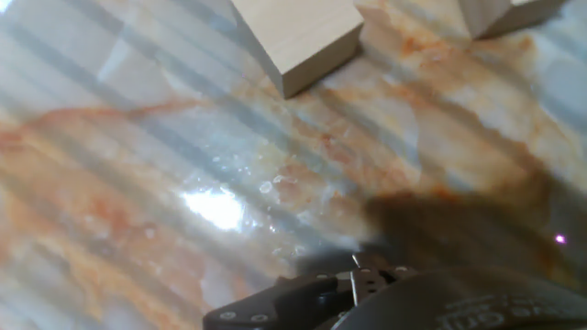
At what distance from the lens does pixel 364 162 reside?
0.300 meters

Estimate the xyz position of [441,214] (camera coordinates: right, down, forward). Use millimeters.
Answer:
(102, 34, 298)

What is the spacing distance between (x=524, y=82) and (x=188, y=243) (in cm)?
27.0

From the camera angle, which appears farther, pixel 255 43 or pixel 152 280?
pixel 152 280

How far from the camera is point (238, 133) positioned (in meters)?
0.299

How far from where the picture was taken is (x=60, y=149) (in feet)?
0.969

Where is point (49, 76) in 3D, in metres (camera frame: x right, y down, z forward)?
(-0.179, -0.065, 0.300)

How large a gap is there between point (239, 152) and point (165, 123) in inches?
2.26

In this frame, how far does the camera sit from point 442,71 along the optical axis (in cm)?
30.6

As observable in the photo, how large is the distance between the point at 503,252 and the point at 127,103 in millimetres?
289

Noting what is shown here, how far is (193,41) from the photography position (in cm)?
30.5

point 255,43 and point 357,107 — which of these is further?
point 357,107

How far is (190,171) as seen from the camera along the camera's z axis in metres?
0.296

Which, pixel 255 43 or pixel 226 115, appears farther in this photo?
pixel 226 115

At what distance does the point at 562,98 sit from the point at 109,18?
33.8cm

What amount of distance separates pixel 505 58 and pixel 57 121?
32.9cm

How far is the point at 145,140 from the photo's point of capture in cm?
29.7

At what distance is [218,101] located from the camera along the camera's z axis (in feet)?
0.988

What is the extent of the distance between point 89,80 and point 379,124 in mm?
212

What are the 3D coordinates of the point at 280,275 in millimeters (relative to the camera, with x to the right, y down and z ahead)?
(-14, 76, 292)

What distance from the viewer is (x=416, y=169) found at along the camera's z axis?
0.984 feet
